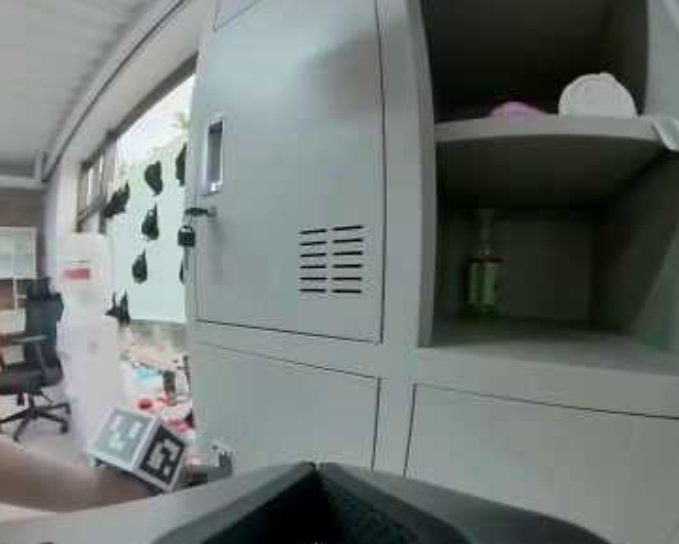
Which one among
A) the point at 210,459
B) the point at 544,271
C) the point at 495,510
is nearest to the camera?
the point at 495,510

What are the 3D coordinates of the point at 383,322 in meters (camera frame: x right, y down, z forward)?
(0.037, 0.041, 0.231)

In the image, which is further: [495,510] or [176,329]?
[176,329]

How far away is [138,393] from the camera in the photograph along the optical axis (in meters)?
1.33

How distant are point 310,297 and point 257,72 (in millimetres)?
279

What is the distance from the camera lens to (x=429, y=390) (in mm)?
209

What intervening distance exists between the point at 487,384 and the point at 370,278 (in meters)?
0.12

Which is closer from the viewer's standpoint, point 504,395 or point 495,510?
point 495,510

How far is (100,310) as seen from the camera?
4.112 feet

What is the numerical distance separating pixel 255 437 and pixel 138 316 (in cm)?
219.6

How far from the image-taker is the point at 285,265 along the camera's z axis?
0.919 ft

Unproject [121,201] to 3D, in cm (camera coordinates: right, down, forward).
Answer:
(-184.9, -68.1, 208.9)

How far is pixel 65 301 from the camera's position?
114.0 centimetres

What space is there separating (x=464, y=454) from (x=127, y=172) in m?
2.88

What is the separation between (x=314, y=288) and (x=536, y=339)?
240 millimetres

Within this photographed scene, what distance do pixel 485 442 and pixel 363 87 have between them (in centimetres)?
31.7

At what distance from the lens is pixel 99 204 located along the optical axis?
230.8 cm

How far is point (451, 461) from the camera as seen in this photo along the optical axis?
19.4 cm

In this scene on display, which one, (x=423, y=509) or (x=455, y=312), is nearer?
(x=423, y=509)

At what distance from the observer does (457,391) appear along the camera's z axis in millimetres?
199

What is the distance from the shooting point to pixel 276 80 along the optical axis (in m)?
0.30

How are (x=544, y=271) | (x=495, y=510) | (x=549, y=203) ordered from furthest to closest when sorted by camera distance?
1. (x=544, y=271)
2. (x=549, y=203)
3. (x=495, y=510)

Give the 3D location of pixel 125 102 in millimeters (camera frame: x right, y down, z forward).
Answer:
(-1762, -1522, 1947)
